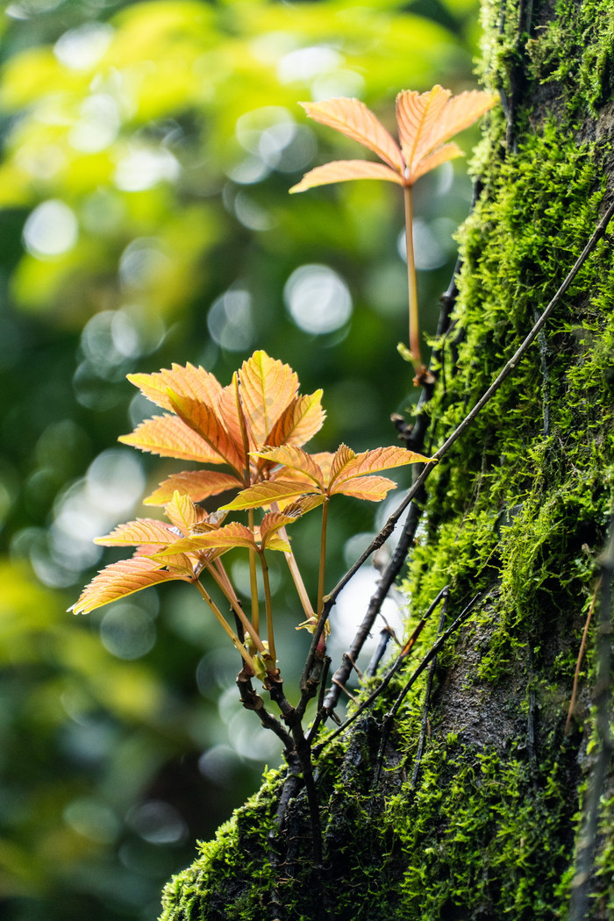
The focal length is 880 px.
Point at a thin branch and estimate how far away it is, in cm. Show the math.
Pixel: (374, 607)
Edges: (328, 710), (417, 508)
Apparent size = sqrt((417 - 328)^2 + (710 - 508)^2) = 221 px
Physical size ≈ 10.4 cm
Depth = focal length * physical size / apparent size = 880 * 10.4 / 221 = 41.4 cm
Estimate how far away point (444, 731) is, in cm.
35.4
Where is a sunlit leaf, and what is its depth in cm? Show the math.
Pixel: (413, 134)
Edges: (290, 189), (496, 102)
Apparent size = sqrt((496 - 290)^2 + (189 - 102)^2) = 224 px
Physical size ≈ 10.4 cm
Depth = focal length * physical size / apparent size = 880 * 10.4 / 224 = 40.9 cm
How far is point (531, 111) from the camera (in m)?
0.431
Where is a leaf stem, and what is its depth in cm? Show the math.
Pixel: (412, 279)
Edges: (407, 185), (416, 373)
Apparent size = sqrt((416 - 407)^2 + (373 - 185)^2) = 188 px
Physical size ≈ 9.1 cm
Depth = focal length * physical size / apparent size = 880 * 9.1 / 188 = 42.6 cm
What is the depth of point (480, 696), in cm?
35.0
